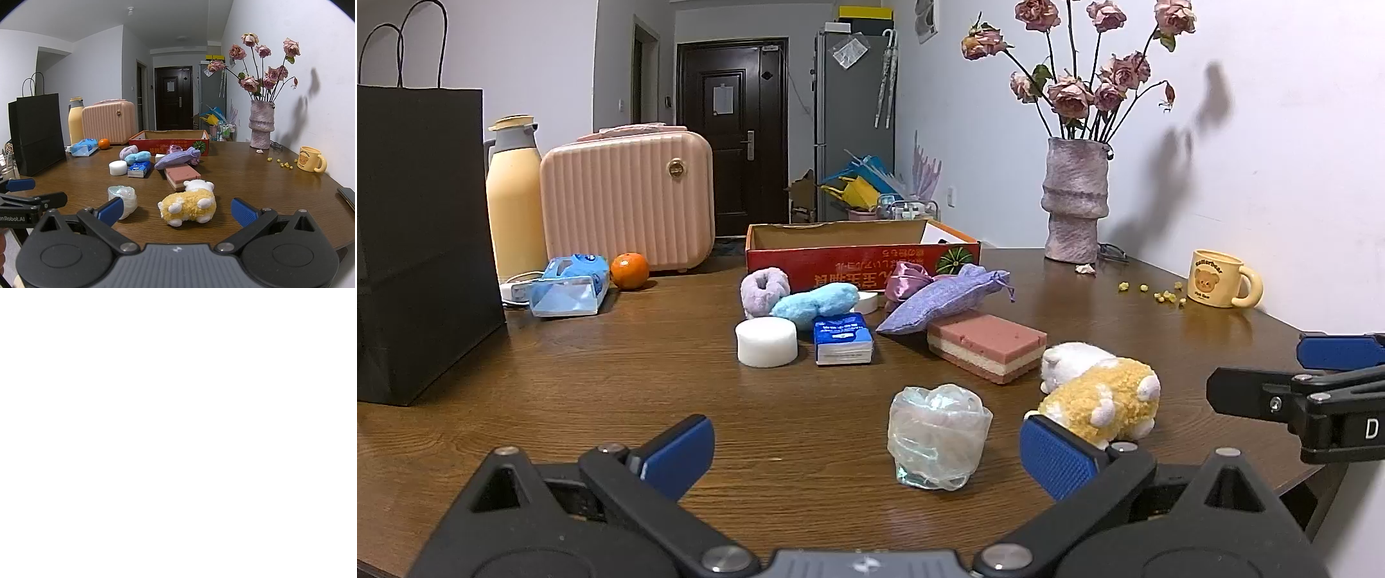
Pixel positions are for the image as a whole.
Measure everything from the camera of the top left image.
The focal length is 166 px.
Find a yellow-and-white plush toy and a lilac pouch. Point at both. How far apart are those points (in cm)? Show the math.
Yellow-and-white plush toy: at (189, 205), depth ≈ 27.5 cm
Lilac pouch: at (175, 159), depth ≈ 46.8 cm
Gap across the image ≈ 8.2 cm
Depth gap = 46.8 − 27.5 = 19.3 cm
Straight-line distance = √(gap across the image² + depth gap²) = √(8.2² + 19.3²) = 21.0 cm
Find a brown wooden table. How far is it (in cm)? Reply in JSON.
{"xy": [255, 188], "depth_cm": 40.0}
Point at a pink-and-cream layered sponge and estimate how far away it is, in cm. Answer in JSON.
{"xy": [181, 176], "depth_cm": 41.1}
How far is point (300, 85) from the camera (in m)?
0.591
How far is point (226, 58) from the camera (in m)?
2.660
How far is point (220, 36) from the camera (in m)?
2.822
